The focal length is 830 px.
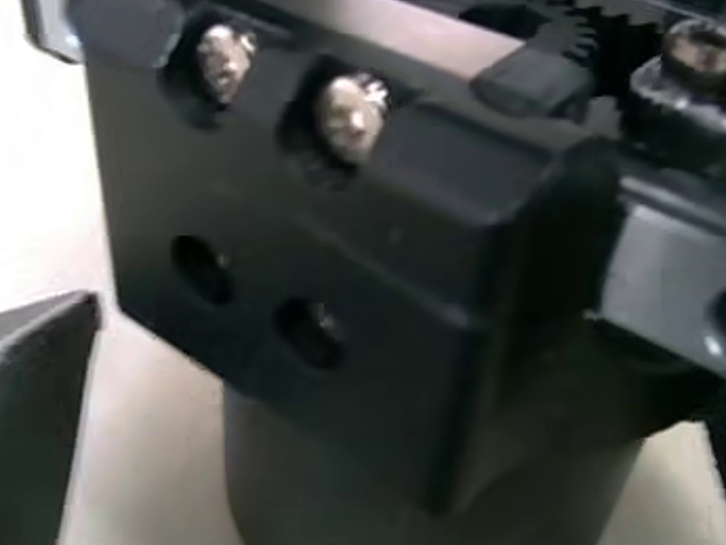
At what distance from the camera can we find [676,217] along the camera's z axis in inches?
1.98

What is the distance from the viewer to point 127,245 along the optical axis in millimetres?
63

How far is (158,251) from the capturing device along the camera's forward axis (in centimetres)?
6.1

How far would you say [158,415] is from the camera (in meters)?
0.106

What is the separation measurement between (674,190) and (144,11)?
0.119ft

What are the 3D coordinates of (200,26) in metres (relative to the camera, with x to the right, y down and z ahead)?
(-0.011, -0.016, 0.054)

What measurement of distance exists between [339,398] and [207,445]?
52mm

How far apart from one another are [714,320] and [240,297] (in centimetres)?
3.1

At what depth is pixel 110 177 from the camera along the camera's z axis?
0.062 meters

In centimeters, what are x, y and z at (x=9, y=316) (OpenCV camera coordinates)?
(-3.5, 0.4, 8.0)

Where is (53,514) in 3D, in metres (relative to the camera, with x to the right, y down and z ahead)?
(-0.031, 0.024, 0.082)

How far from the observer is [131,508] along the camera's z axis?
9.6 cm

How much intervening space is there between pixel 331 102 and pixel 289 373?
0.020 m

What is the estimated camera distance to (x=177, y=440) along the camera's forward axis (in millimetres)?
104

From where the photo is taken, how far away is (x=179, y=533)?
0.311ft

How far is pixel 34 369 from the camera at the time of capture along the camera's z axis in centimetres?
7.5

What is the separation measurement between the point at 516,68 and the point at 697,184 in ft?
0.044
